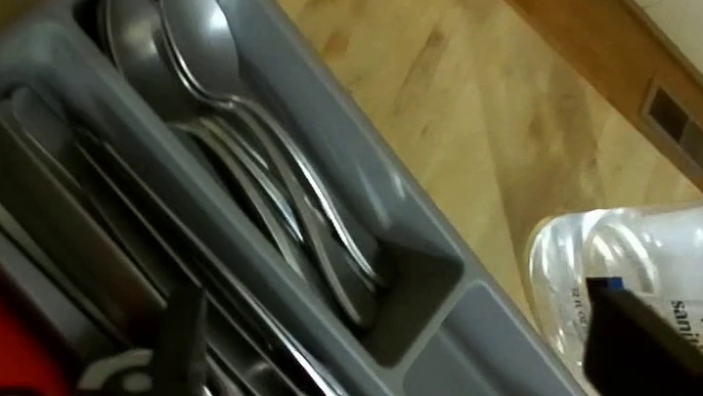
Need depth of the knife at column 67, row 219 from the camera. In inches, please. 9.5 inches.
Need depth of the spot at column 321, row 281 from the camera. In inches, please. 11.9 inches.
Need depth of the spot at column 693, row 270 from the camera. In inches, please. 13.4 inches.
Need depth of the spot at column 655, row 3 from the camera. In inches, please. 73.2 inches.
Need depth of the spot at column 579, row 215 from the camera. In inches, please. 16.0 inches.
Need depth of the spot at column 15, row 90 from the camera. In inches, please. 9.7 inches.
